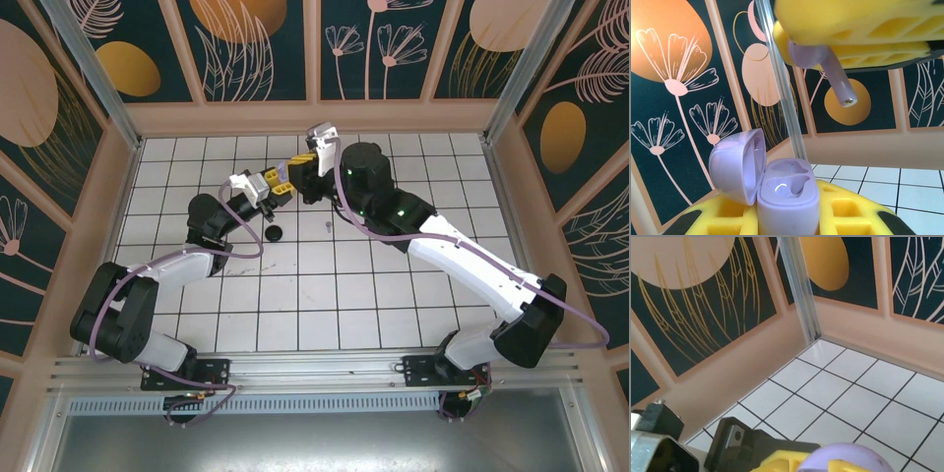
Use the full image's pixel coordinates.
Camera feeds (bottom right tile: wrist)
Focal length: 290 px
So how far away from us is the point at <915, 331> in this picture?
615 millimeters
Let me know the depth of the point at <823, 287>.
768 millimeters
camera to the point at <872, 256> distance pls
599 millimeters
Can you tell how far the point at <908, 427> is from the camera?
519 millimeters
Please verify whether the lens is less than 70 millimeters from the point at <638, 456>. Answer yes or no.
no
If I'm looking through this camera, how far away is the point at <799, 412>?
629 millimeters
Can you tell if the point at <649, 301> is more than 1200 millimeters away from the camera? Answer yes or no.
no
